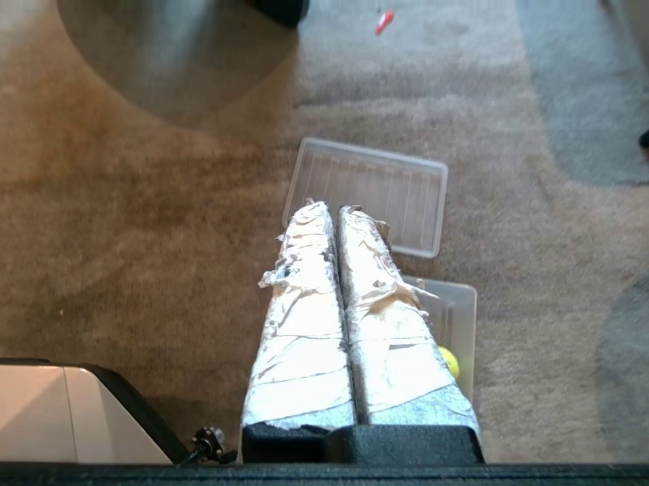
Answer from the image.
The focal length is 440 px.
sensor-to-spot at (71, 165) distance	786 mm.
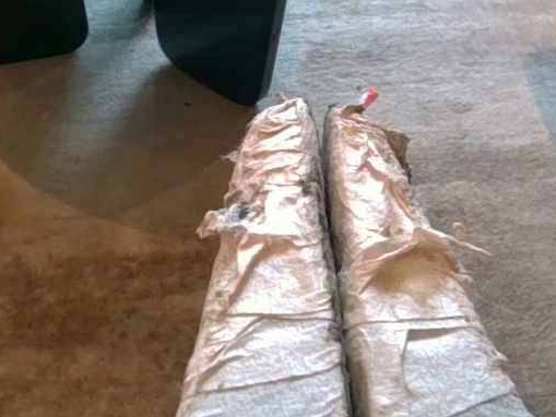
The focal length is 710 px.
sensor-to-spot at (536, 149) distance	1128 mm.
